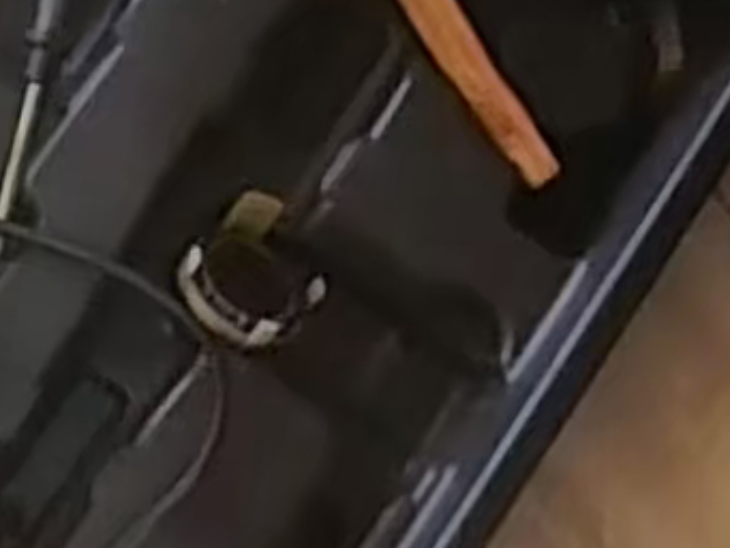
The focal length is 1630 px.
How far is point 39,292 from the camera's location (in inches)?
15.54

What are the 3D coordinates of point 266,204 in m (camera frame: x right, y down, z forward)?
(-0.026, -0.018, 0.424)

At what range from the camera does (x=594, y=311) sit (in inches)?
16.10

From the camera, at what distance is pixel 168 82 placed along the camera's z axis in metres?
0.407

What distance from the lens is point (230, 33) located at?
0.409 metres

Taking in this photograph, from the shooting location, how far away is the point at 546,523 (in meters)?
0.448

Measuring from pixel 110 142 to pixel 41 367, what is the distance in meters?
0.059

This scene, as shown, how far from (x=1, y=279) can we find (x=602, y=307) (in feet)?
0.486

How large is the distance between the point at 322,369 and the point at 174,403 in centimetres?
4.6

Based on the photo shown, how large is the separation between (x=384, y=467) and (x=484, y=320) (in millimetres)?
47

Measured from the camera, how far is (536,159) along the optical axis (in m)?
0.423

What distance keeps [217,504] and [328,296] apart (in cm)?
6.4

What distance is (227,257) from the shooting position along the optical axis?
1.402 feet

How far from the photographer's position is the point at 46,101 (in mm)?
407

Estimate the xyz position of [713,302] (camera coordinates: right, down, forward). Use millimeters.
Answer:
(97, 8, 463)

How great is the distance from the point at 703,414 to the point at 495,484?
0.293 ft

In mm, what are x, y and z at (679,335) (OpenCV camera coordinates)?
(87, 17, 461)

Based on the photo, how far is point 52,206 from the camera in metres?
0.400
